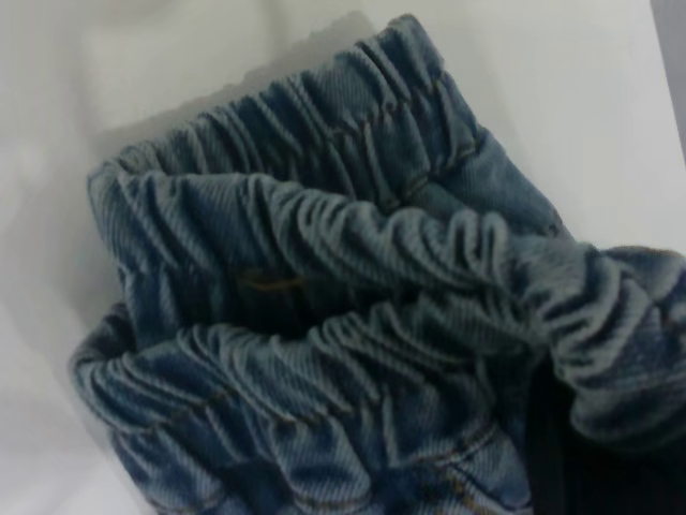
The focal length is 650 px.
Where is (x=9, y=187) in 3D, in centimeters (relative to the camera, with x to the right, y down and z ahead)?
(-11.2, -2.6, 21.7)

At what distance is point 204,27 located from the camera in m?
0.245

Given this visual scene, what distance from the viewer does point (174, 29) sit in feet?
0.787

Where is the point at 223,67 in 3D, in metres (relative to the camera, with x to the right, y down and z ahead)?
(-0.048, -0.075, 0.250)

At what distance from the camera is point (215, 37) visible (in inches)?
9.77

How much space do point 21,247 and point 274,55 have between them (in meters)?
0.117

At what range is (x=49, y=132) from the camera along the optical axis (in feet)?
0.725

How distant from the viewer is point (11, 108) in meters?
0.214

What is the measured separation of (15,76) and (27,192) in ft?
0.122

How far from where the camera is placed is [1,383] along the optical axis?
0.225m

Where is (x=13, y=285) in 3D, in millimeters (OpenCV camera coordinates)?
(-113, 7, 222)

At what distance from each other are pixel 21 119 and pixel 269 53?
0.093 meters

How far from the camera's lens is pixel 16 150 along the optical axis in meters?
0.216

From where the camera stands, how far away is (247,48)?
0.834ft

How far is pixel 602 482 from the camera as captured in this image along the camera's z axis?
0.091 meters
